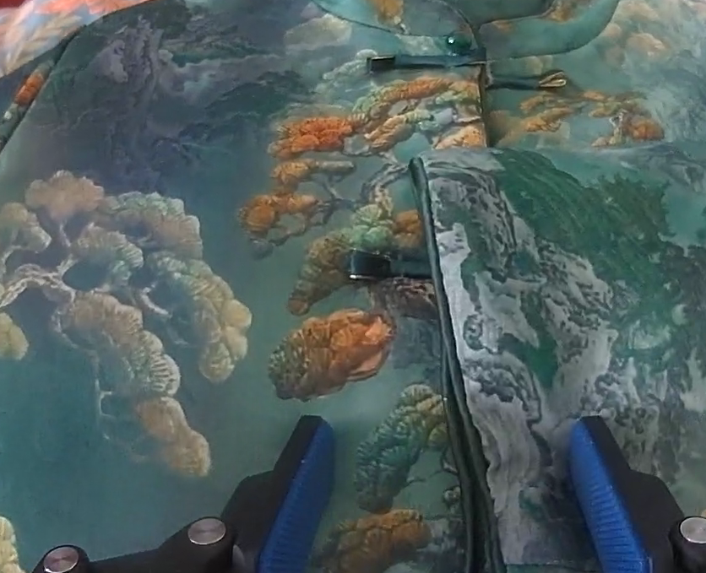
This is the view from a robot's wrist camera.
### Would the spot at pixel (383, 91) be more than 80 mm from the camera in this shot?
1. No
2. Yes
2. Yes

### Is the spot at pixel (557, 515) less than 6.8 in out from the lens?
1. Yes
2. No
1. Yes

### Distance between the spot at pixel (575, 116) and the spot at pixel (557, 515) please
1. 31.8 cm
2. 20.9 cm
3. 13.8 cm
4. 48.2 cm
3. 13.8 cm

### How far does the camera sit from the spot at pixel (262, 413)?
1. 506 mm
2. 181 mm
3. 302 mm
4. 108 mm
4. 108 mm

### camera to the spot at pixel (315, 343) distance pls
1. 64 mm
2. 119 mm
2. 119 mm

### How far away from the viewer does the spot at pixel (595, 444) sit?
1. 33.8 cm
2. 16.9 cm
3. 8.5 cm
3. 8.5 cm

